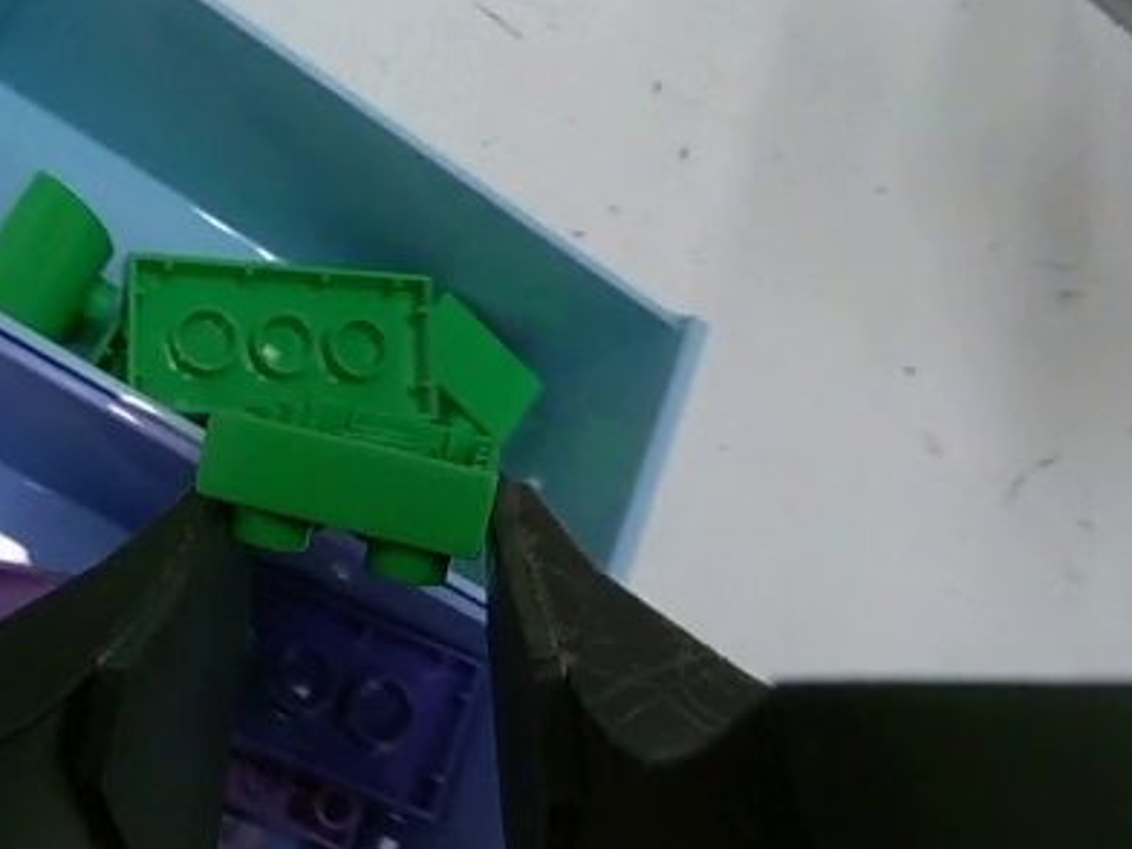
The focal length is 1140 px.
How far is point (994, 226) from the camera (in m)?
0.406
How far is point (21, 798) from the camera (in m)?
0.063
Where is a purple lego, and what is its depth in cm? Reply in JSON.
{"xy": [356, 700], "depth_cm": 21.3}
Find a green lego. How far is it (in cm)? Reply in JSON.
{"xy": [229, 336], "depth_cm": 22.8}
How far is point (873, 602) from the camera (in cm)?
33.8
